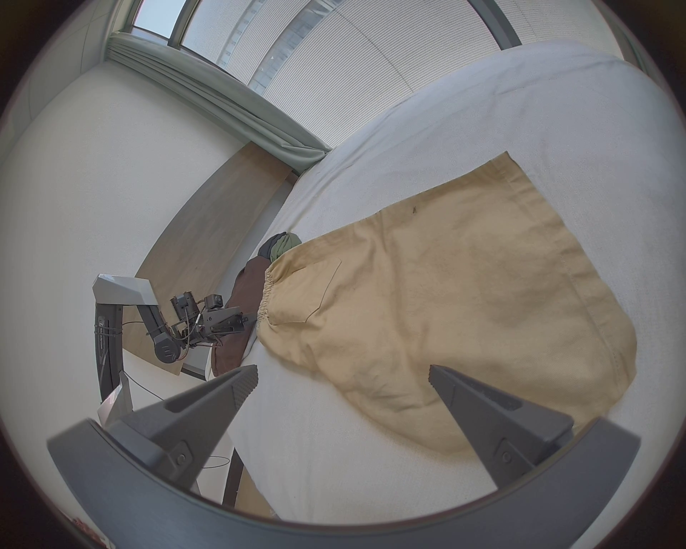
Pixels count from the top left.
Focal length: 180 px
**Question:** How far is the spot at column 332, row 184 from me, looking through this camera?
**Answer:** about 58.4 centimeters

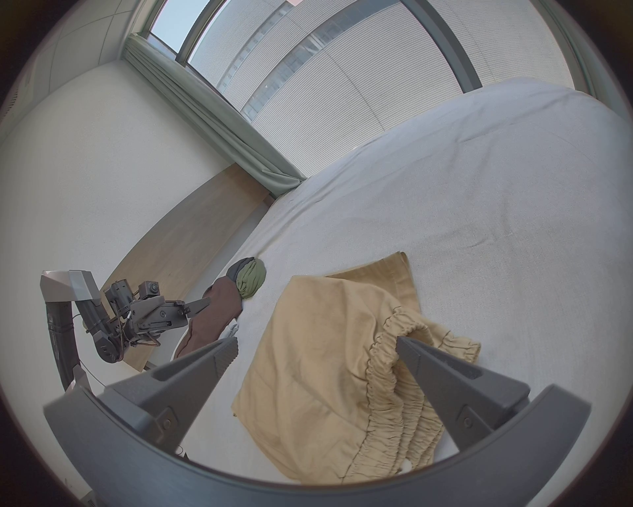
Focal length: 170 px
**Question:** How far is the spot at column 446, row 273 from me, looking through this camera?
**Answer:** about 15.4 centimeters

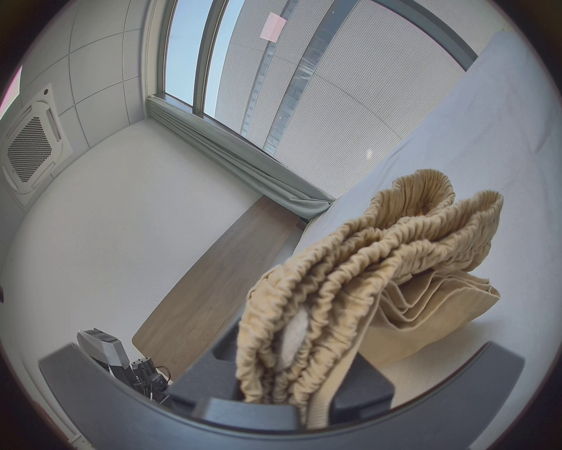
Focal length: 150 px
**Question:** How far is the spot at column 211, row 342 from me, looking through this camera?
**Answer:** about 67.1 centimeters

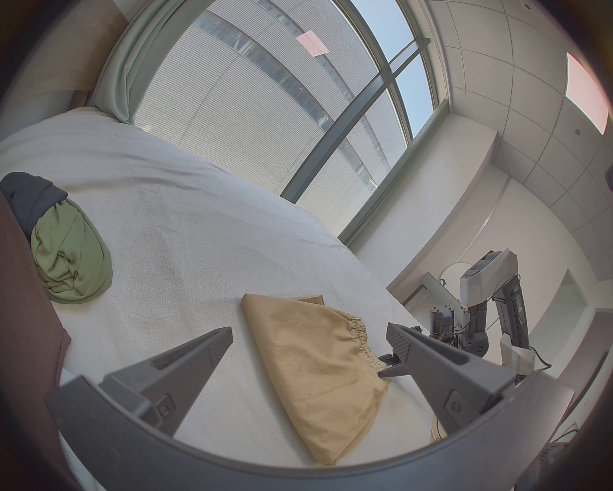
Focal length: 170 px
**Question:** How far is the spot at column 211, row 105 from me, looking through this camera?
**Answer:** about 74.0 centimeters

